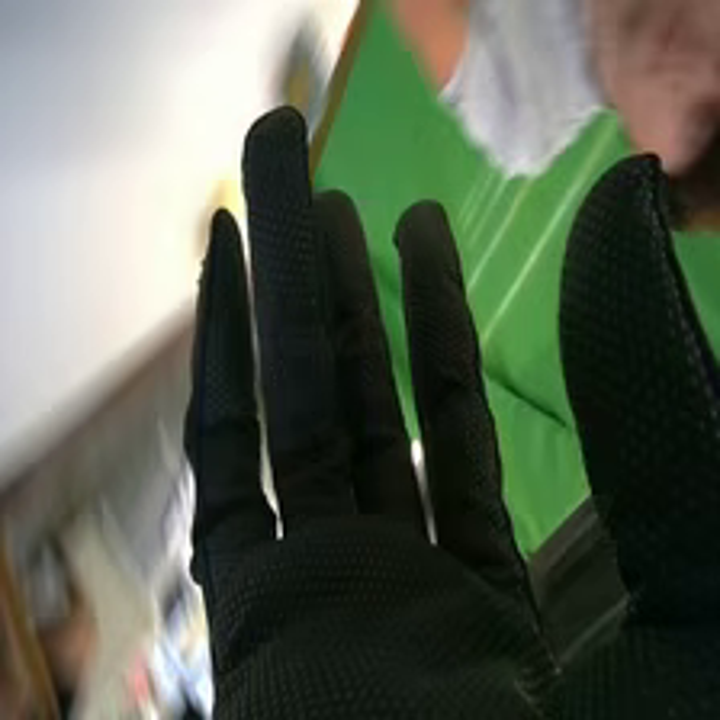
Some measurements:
Depth to the spot at pixel (33, 380), please. Reply in plain English.
Answer:
The depth of the spot at pixel (33, 380) is 195 millimetres.
How much distance separates the camera from the spot at pixel (78, 36)? Reply in plain English.
Answer:
The spot at pixel (78, 36) has a depth from the camera of 131 millimetres.
What's the straight distance from the spot at pixel (59, 252) over to the spot at pixel (123, 255)? Reply in plain English.
Answer:
The distance separating the spot at pixel (59, 252) and the spot at pixel (123, 255) is roughly 35 millimetres.
Length of the straight line joining the spot at pixel (104, 136) and the spot at pixel (33, 380)? Reply in plain English.
Answer:
The real-world distance between the spot at pixel (104, 136) and the spot at pixel (33, 380) is approximately 97 millimetres.
Based on this photo, what's the distance between the spot at pixel (78, 36) and the spot at pixel (24, 339)? Reply in plain English.
Answer:
The real-world distance between the spot at pixel (78, 36) and the spot at pixel (24, 339) is approximately 98 millimetres.
camera to the spot at pixel (104, 136) distance pls
Reply in plain English.
Answer:
The spot at pixel (104, 136) sits 158 millimetres from the camera.
At what distance from the camera does the spot at pixel (40, 236) appear? Reply in plain English.
Answer:
From the viewpoint of this photo, the spot at pixel (40, 236) is 156 millimetres away.
